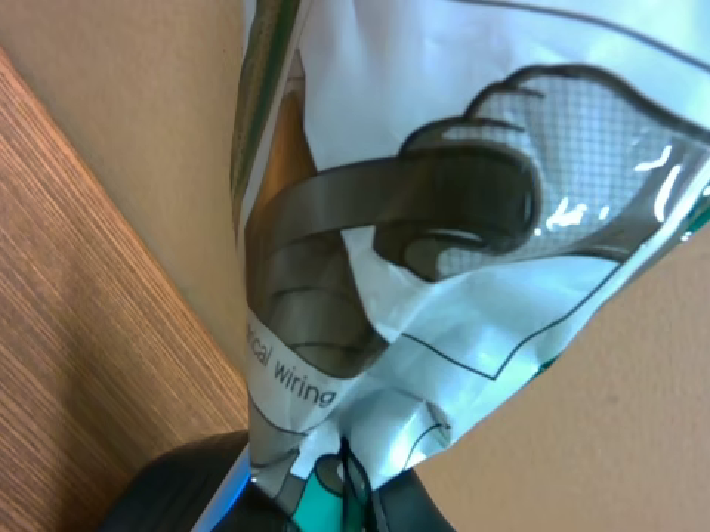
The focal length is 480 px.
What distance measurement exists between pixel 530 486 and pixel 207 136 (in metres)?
0.289

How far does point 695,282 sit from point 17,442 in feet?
0.967

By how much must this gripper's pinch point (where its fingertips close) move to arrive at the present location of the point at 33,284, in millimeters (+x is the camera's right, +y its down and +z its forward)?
(-136, -27, 107)

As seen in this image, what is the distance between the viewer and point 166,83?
22.2 centimetres

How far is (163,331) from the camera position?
0.262m

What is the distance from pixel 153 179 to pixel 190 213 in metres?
0.026

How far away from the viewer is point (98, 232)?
0.242 m

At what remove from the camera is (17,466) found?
6.87 inches

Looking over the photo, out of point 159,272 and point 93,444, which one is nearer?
point 93,444

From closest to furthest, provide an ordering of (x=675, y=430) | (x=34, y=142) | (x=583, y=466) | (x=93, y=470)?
(x=93, y=470) → (x=34, y=142) → (x=675, y=430) → (x=583, y=466)

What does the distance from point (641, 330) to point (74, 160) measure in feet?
0.986

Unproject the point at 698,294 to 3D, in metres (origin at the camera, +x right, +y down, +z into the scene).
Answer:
(0.159, 0.013, 0.226)

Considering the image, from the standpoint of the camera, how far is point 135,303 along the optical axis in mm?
250

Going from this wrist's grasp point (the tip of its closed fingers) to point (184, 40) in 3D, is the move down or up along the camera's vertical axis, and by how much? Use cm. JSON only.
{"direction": "up", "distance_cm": 13.6}

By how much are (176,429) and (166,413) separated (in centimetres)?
1.1

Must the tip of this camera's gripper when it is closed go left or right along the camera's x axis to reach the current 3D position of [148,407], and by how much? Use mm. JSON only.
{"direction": "left", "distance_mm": 101}

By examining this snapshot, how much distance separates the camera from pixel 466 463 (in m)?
0.314

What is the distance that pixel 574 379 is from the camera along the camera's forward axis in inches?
10.35

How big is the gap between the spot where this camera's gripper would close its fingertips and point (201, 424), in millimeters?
199

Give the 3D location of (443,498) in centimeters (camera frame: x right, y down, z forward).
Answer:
(6.1, 16.3, 33.8)

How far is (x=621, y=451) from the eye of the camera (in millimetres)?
283

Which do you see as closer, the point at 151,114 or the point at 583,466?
the point at 151,114

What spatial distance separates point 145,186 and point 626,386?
0.278 m

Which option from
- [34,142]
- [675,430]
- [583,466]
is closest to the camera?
[34,142]

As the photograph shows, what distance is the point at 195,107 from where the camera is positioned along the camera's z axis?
225 mm

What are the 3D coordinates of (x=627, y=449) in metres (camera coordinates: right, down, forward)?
(0.157, 0.106, 0.281)
